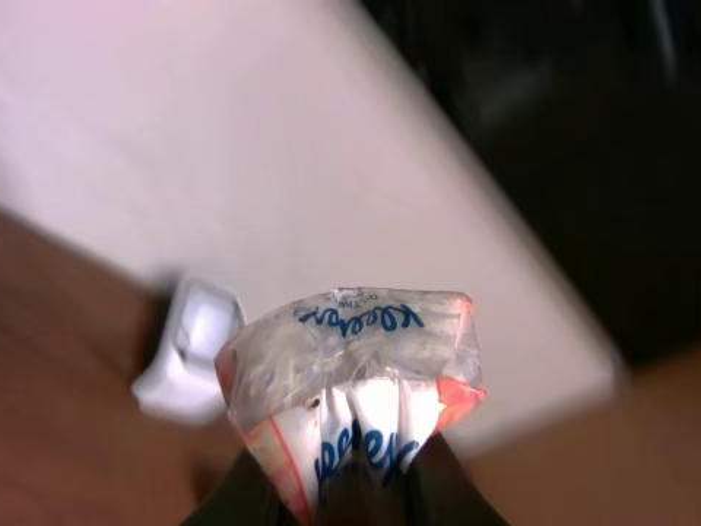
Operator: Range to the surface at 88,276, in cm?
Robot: 50.6
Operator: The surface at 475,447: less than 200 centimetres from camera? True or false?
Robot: True
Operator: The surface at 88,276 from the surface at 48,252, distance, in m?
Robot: 0.046
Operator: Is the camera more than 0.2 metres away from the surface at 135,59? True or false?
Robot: True
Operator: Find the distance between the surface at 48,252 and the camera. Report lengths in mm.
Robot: 481
